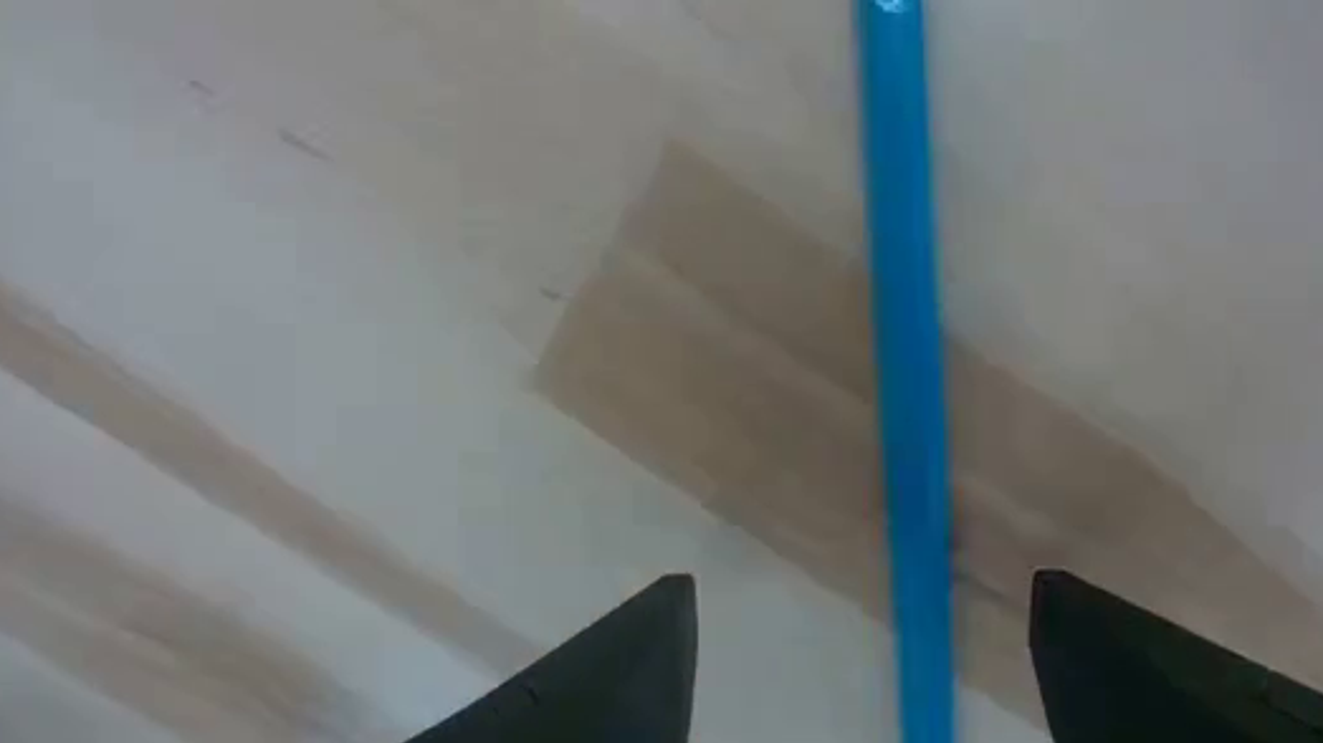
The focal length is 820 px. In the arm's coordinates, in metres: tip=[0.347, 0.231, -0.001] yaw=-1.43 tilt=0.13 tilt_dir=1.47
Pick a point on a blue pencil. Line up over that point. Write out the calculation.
Blue pencil: pixel (906, 380)
Spot straight below the gripper: (865, 579)
Gap right in the image ≈ 0.004 m
Gap up in the image ≈ 0.029 m
Image right, in the arm's axes = (cos(yaw), sin(yaw)) = (cos(-1.43), sin(-1.43)) = (0.140, -0.990)
Image up, in the arm's axes = (-sin(yaw), cos(yaw)) = (0.990, 0.140)
Move = gap right × image right + gap up × image up = 0.004 × (0.140, -0.990) + 0.029 × (0.990, 0.140) = (0.029, 0.000) m
Goal = tip + move = (0.347, 0.231) + (0.029, 0.000) = (0.376, 0.231) m
Distance to move = √(0.029² + 0.000²) = 0.029 m
Already lined up (within 0.02 m)? 0.029 ≥ 0.02, so no
